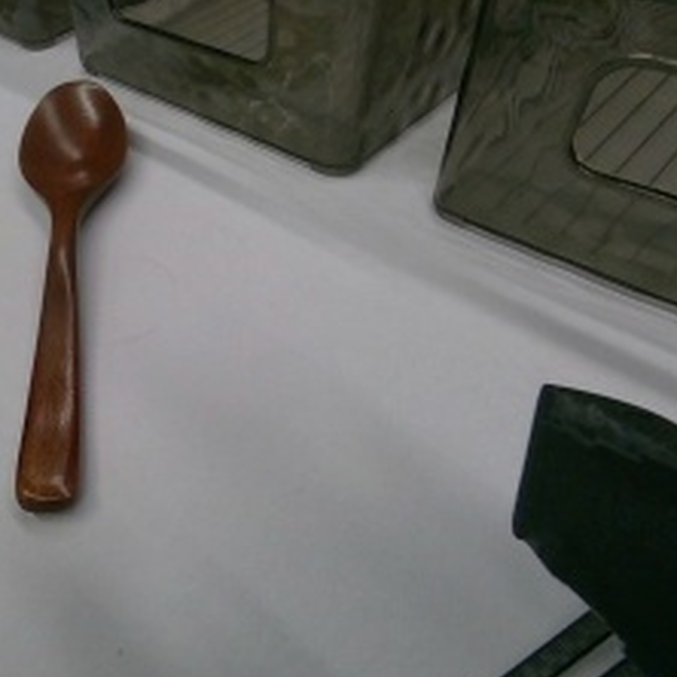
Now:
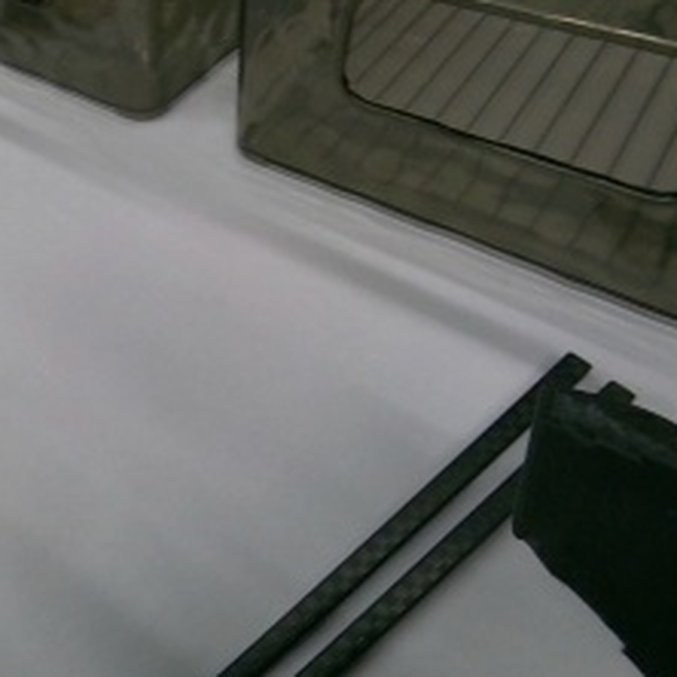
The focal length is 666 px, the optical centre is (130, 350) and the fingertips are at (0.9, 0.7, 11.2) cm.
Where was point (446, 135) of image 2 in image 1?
[672, 206]
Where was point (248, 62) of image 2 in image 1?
[459, 128]
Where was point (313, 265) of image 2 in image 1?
[517, 325]
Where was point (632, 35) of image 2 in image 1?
out of view
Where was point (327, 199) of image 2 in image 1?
[530, 263]
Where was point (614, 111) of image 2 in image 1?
out of view
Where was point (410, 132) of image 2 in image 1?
[624, 199]
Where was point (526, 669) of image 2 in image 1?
out of view
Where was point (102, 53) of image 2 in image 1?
[302, 112]
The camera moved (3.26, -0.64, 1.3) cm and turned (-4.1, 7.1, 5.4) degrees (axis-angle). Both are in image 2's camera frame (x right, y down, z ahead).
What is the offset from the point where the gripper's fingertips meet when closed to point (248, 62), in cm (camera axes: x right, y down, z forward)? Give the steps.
In image 1: (459, 128)
Lens distortion: small
With the camera's turn undone = (459, 128) rotated by (4.1, -7.1, -5.4) degrees = (346, 60)
Parallax in x = 346 − 248 = 98 px
Pixels from centre = 346 − 130 = 216 px
Depth = (focal length × move right − pixels from centre × move ahead) ÷ parallax = (666 × 3.26 − 216 × 1.3) ÷ 98 = (2171.16 − 280.8) ÷ 98 = 1890.36 ÷ 98 = 19.3 cm
Right of the camera = (x − centre x) × depth ÷ focal length = (248 − 130) × 19.3 ÷ 666 = 3.4 cm
Down from the camera = (y − centre y) × depth ÷ focal length = (62 − 350) × 19.3 ÷ 666 = -8.3 cm
Offset = (right, down, depth) − fingertips = (3.4, -8.3, 19.3) − (0.9, 0.7, 11.2) = (2.5, -9.0, 8.1) cm
Is that point where the fingertips would close? no
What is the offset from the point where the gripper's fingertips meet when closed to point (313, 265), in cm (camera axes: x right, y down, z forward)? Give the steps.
In image 1: (517, 325)
Lens distortion: small
With the camera's turn undone = (517, 325) rotated by (4.1, -7.1, -5.4) degrees = (410, 249)
Parallax in x = 410 − 313 = 97 px
Pixels from centre = 410 − 130 = 280 px
Depth = (focal length × move right − pixels from centre × move ahead) ÷ parallax = (666 × 3.26 − 280 × 1.3) ÷ 97 = (2171.16 − 364) ÷ 97 = 1807.16 ÷ 97 = 18.6 cm
Right of the camera = (x − centre x) × depth ÷ focal length = (313 − 130) × 18.6 ÷ 666 = 5.1 cm
Down from the camera = (y − centre y) × depth ÷ focal length = (265 − 350) × 18.6 ÷ 666 = -2.4 cm
Offset = (right, down, depth) − fingertips = (5.1, -2.4, 18.6) − (0.9, 0.7, 11.2) = (4.2, -3.1, 7.4) cm
Is that point where the fingertips would close? no
